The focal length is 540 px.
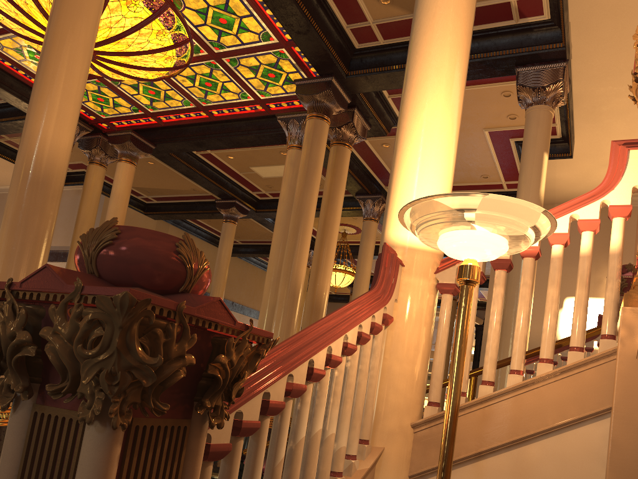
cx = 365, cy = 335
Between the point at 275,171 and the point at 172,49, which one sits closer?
the point at 172,49

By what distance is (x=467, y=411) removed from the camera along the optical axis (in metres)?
2.63

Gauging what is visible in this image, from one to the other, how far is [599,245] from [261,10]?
8.42 meters

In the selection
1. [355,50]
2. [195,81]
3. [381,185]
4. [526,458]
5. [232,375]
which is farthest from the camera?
[381,185]

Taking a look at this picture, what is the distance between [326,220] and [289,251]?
1131 mm

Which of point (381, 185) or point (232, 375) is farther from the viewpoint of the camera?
point (381, 185)

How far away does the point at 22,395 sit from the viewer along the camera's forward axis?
1073mm

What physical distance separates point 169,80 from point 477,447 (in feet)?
29.3

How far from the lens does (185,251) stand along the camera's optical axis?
3.86 ft

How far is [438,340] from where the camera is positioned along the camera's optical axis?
2.78 metres

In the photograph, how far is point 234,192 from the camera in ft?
44.4

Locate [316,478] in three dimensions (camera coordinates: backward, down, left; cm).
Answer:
(-221, 58, 17)

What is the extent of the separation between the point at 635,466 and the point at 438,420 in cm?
89

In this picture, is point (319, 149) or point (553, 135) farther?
point (553, 135)

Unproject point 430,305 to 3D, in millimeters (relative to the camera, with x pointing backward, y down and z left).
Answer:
(-2794, -159, -351)

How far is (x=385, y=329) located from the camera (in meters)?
2.75

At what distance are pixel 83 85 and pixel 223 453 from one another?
4.19 m

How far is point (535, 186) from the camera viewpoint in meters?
6.93

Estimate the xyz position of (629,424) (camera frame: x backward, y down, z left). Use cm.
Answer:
(-223, 36, -111)

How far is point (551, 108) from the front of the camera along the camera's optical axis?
279 inches

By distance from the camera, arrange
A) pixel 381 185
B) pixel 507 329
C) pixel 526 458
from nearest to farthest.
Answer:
1. pixel 526 458
2. pixel 507 329
3. pixel 381 185

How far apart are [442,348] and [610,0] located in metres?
5.94

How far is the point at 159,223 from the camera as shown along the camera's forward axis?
16656mm
